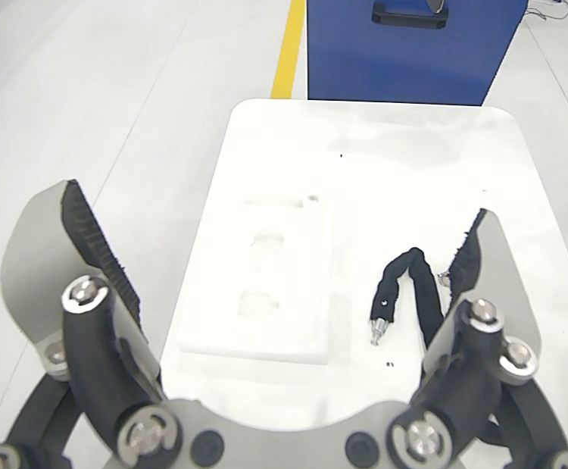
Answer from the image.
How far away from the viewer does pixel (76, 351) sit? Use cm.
7.4 cm.
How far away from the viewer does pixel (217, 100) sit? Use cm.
166.9 cm.
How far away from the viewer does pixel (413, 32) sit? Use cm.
67.3 cm.
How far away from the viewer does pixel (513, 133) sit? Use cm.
69.3 cm.
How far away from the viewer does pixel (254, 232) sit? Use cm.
57.6 cm.
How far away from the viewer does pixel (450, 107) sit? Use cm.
74.3 cm.
